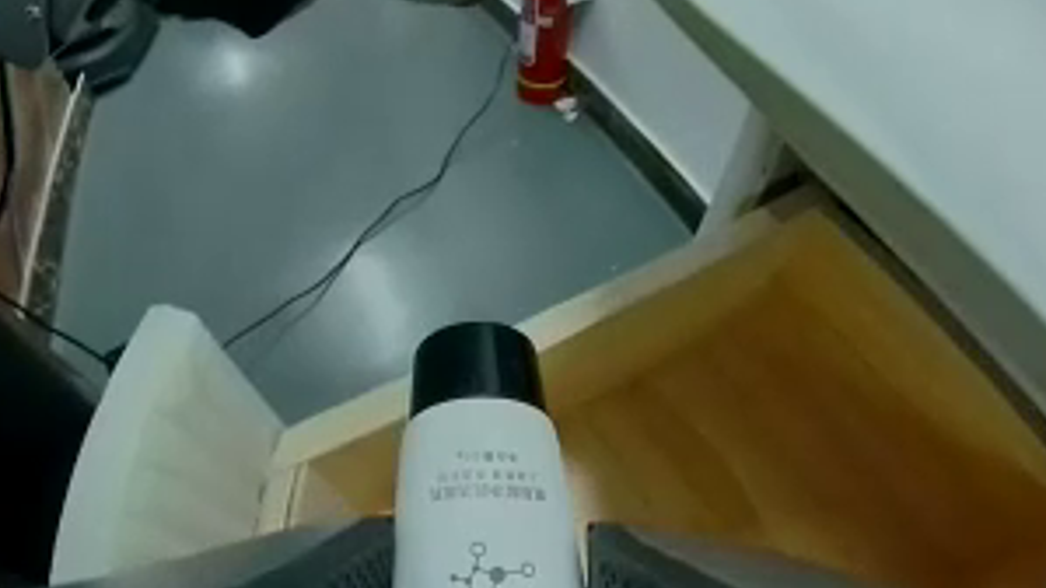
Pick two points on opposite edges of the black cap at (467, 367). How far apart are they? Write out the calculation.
True size ≈ 2.8 cm
Opposite edges: (415, 370), (537, 363)
Apparent size = √((537 - 415)² + (370 - 363)²) = 122 px
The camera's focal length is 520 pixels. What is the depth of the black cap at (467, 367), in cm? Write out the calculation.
Depth = focal length · true size / apparent size = 520 · 2.8 / 122 = 11.9 cm
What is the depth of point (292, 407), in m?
0.847
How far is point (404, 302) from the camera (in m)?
0.981
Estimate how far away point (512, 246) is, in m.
1.075
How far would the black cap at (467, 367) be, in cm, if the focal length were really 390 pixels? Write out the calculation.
Depth = focal length · true size / apparent size = 390 · 2.8 / 122 = 9.0 cm
